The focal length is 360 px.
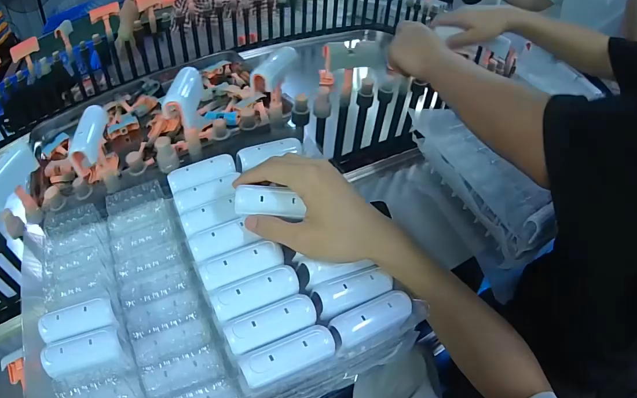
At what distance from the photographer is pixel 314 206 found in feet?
0.973

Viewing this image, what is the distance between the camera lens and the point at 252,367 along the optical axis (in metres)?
0.234

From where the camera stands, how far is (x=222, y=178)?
364mm

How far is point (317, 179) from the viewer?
298 mm

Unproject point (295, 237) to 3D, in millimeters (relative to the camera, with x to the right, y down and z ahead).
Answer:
(-19, 32, 297)

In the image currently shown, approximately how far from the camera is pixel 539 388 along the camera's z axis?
0.282m

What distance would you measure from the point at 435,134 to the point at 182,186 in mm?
437

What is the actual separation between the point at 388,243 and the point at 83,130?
326mm

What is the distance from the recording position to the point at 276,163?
12.66 inches

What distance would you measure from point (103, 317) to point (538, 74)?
41.70 inches

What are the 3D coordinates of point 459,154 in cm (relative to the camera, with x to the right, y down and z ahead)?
(23.9, -7.9, 56.8)

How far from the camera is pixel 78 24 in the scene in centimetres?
69.8

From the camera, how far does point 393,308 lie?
29.2cm

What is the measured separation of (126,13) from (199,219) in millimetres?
837

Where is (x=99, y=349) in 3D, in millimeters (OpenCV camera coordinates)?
(-170, 112, 219)

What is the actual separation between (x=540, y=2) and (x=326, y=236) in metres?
1.299

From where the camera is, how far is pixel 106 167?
365mm
